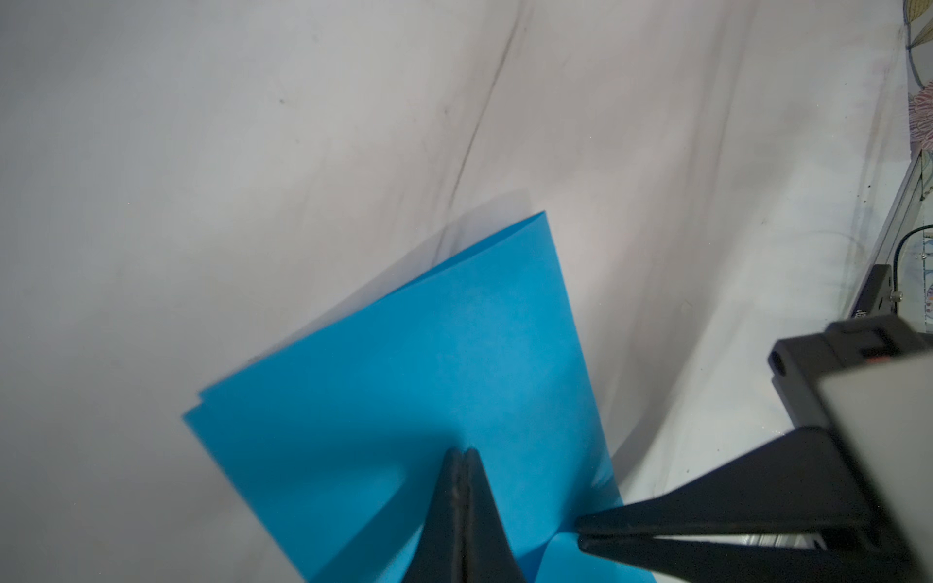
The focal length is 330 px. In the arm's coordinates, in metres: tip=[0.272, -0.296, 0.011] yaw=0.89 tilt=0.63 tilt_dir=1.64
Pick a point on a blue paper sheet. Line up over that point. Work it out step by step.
Blue paper sheet: pixel (328, 430)
Where the gripper would land: (453, 466)
Offset right in the picture ≈ -0.035 m
Offset up in the picture ≈ 0.019 m
Picture right, in the arm's axes = (cos(yaw), sin(yaw)) = (cos(0.89), sin(0.89)) = (0.629, 0.777)
Picture up, in the arm's axes = (-sin(yaw), cos(yaw)) = (-0.777, 0.629)
Move = offset right * picture right + offset up * picture up = -0.035 * (0.629, 0.777) + 0.019 * (-0.777, 0.629) = (-0.037, -0.015) m
Target = tip + move = (0.272, -0.296) + (-0.037, -0.015) = (0.235, -0.311) m
Length of the move = sqrt((-0.037)^2 + (-0.015)^2) = 0.040 m
Lined up already (within 0.02 m)? 0.040 >= 0.02, so no
